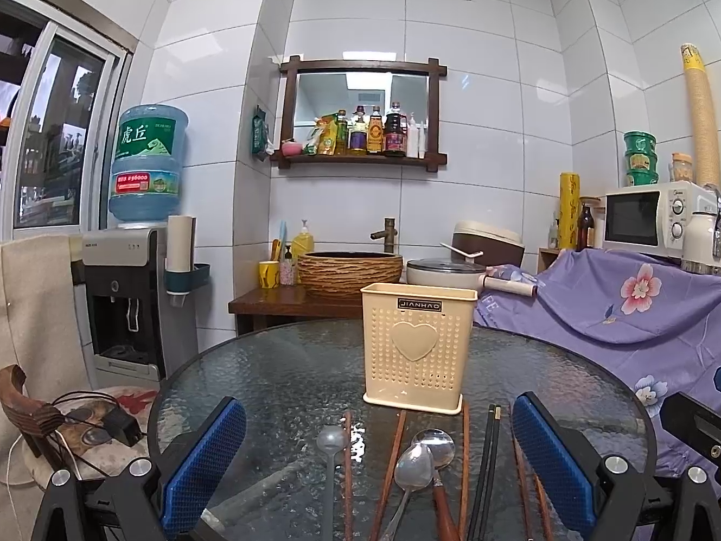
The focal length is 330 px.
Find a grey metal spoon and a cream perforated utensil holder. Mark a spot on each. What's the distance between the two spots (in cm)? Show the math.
Grey metal spoon: at (414, 468), depth ≈ 28.6 cm
Cream perforated utensil holder: at (418, 329), depth ≈ 40.2 cm
Offset in the image plane ≈ 12.5 cm
Depth offset = 40.2 - 28.6 = 11.6 cm
Total distance = √(offset in the image plane² + depth offset²) = √(12.5² + 11.6²) = 17.1 cm
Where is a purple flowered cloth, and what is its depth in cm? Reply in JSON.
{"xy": [662, 326], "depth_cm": 64.1}
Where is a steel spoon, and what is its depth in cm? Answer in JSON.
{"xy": [439, 441], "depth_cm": 31.9}
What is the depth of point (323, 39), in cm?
126.7
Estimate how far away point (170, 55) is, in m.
0.890
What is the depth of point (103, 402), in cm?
47.2
